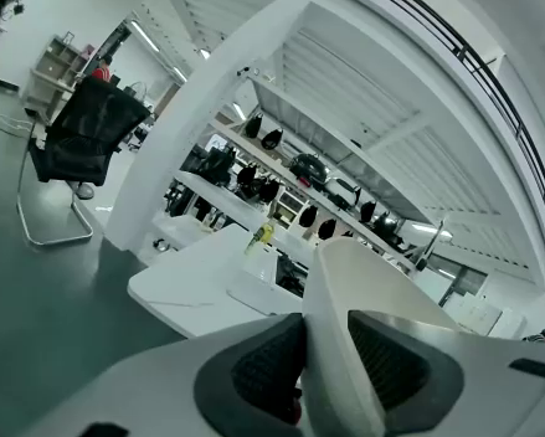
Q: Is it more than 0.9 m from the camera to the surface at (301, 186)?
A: Yes
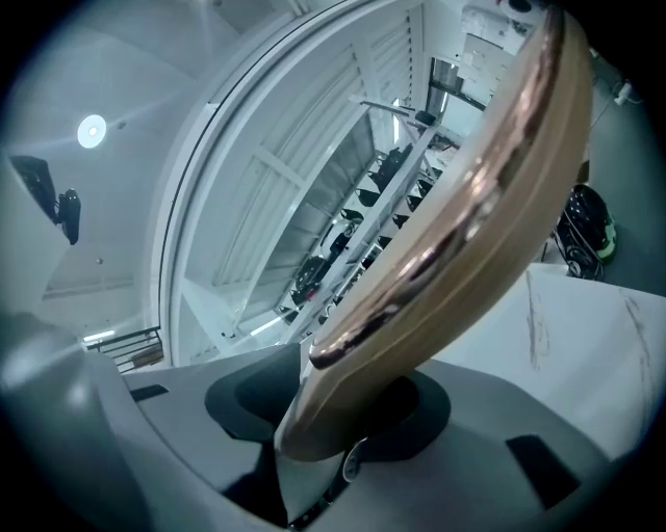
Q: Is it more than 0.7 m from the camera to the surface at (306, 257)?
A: Yes
